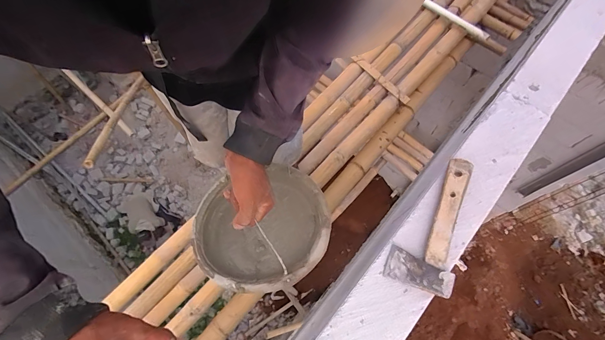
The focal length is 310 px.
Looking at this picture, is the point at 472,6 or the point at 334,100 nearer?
the point at 334,100

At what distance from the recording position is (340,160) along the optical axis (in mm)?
1263

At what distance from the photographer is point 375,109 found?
136.4cm

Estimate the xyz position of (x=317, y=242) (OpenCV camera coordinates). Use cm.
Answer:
(2.9, 13.7, 58.0)

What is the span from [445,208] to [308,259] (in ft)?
0.837

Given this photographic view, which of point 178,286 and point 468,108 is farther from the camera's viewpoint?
point 468,108

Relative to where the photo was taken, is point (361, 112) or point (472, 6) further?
point (472, 6)

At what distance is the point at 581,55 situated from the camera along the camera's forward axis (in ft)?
2.179

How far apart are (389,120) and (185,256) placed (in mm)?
1028

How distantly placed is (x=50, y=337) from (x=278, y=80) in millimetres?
340

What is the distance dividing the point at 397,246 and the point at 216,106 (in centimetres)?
46.3

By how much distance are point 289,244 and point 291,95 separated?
12.97 inches

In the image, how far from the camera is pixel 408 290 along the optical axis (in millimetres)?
474

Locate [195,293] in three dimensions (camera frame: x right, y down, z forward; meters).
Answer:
(-0.386, 0.446, 1.103)

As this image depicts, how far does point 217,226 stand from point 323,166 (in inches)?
27.20

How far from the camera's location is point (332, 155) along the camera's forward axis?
1.268 meters

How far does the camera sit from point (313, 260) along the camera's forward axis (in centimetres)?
56.8

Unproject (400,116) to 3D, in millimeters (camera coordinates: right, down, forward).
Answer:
(458, -248, 1426)

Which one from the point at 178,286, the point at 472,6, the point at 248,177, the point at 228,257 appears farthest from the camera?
the point at 472,6

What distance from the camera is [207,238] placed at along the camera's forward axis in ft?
2.033

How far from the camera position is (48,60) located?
0.855 feet

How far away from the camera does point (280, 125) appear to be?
1.288 ft

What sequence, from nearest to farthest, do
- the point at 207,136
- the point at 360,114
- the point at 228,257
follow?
1. the point at 228,257
2. the point at 207,136
3. the point at 360,114
